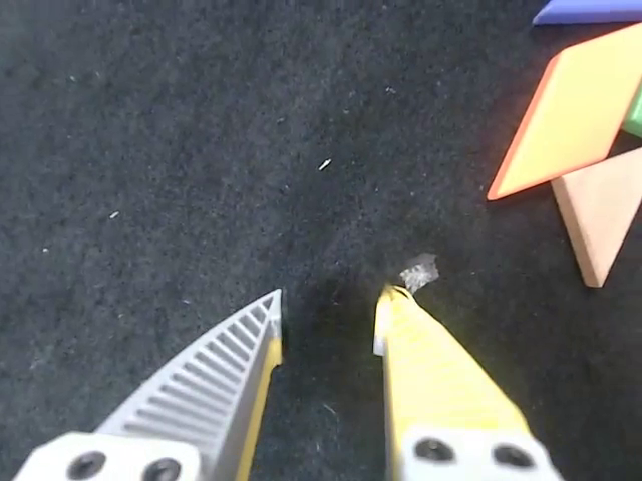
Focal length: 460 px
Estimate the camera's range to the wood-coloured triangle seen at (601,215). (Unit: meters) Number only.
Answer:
0.134
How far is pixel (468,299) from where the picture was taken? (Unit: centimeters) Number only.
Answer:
14.3
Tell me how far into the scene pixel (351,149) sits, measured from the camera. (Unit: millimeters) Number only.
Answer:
145
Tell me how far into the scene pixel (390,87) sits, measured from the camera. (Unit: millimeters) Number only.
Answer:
146
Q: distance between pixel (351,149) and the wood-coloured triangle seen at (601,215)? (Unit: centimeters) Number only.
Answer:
7.6
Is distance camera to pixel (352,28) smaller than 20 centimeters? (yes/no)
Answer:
yes
